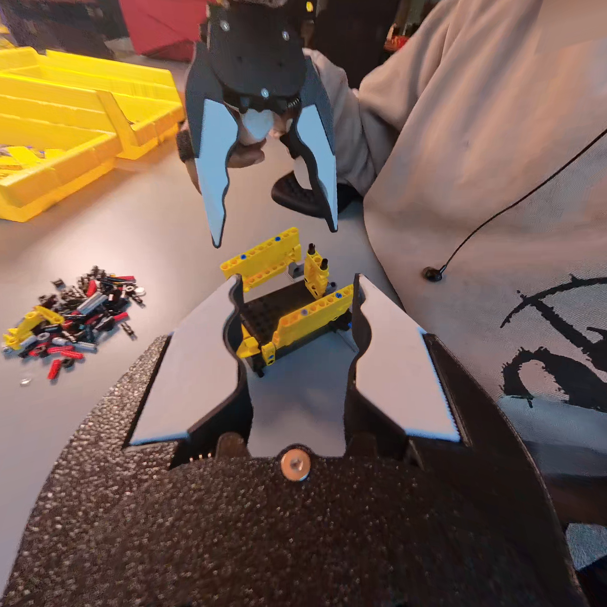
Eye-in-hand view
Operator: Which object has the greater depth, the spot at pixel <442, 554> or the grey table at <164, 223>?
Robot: grey table at <164, 223>
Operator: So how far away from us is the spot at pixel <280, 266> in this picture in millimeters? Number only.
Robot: 227
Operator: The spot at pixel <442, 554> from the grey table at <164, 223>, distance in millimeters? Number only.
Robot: 400
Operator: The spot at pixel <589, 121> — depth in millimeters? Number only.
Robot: 156
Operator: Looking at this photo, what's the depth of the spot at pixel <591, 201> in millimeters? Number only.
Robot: 154
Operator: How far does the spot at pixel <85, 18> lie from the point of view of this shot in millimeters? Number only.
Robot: 683
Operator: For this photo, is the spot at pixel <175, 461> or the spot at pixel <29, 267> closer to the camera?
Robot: spot at pixel <175, 461>
